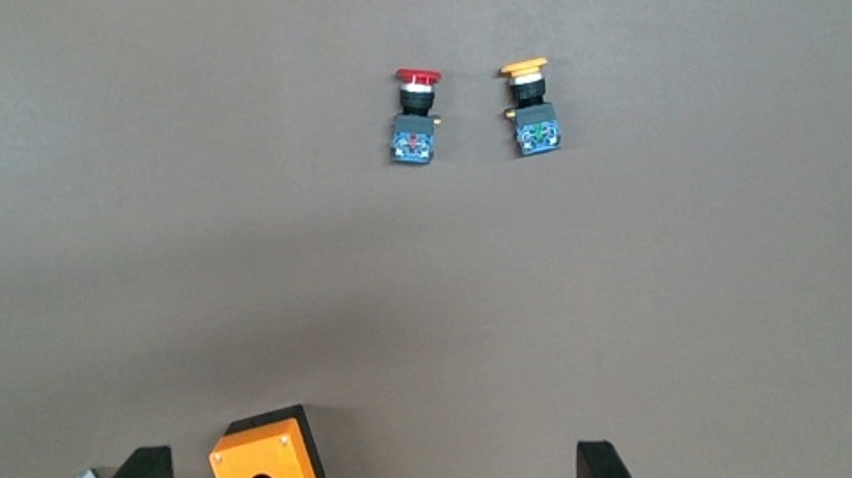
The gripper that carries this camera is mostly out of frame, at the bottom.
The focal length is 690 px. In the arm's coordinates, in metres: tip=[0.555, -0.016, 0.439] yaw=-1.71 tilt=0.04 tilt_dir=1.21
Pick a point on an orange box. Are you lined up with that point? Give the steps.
Orange box: at (265, 461)
Spot straight below the gripper: (423, 221)
Error right in the image ≈ -0.133 m
Error up in the image ≈ -0.193 m
Image right, in the arm's axes = (cos(yaw), sin(yaw)) = (cos(-1.71), sin(-1.71)) = (-0.139, -0.990)
Image up, in the arm's axes = (-sin(yaw), cos(yaw)) = (0.990, -0.139)
Move = error right * image right + error up * image up = -0.133 * (-0.139, -0.990) + (-0.193) * (0.990, -0.139) = (-0.173, 0.158) m
Goal = tip + move = (0.555, -0.016) + (-0.173, 0.158) = (0.382, 0.142) m
Length of the move = sqrt((-0.173)^2 + 0.158^2) = 0.234 m
Lined up (within 0.02 m)? 0.234 >= 0.02, so no
